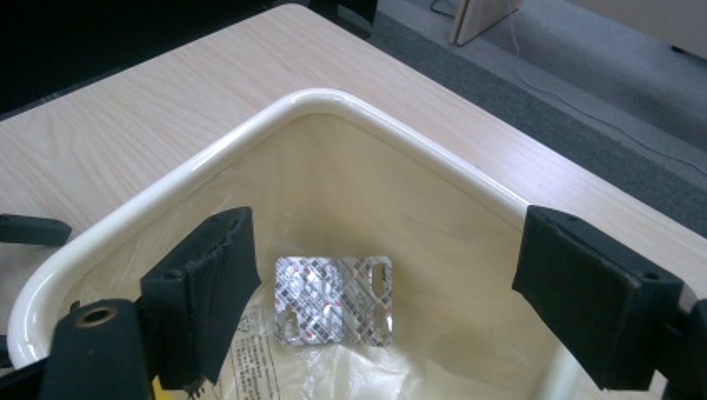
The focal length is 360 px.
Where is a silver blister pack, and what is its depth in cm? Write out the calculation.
Location: (332, 290)
Edges: (275, 301), (391, 301)
Span in pixels = 391 - 275 = 116 px
Real span ≈ 7.5 cm
Depth = focal length × real span / span in pixels = 360 × 7.5 / 116 = 23.3 cm
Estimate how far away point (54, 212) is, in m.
0.300
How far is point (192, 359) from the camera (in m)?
0.066
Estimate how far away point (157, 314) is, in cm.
6.4
